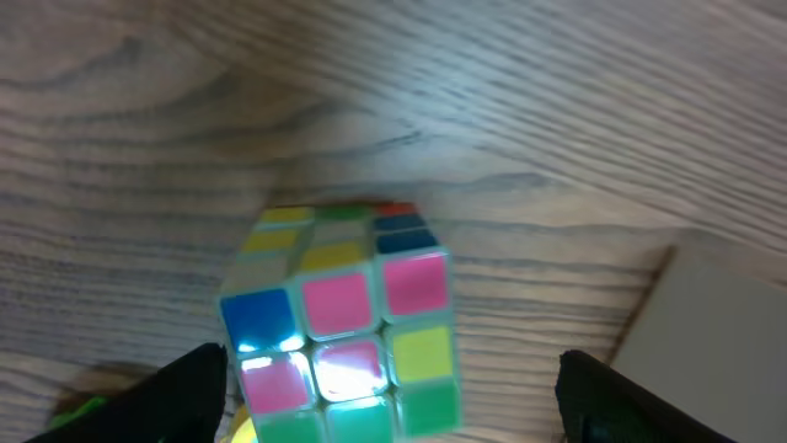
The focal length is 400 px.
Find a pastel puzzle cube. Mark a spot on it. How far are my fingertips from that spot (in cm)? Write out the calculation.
Where the fingertips would meet: at (391, 364), depth ≈ 9.5 cm
Pastel puzzle cube: at (337, 300), depth ≈ 9.8 cm
Forward = object depth − fingertip depth = 9.8 − 9.5 = 0.3 cm
Right of the fingertips ≈ -1.3 cm
Down from the fingertips ≈ -1.5 cm
Total distance = √(forward² + right² + down²) = √(0.3² + (-1.3)² + (-1.5)²) = 2.0 cm
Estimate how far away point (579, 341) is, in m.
0.182
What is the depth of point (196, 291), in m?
0.152
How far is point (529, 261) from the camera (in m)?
0.167
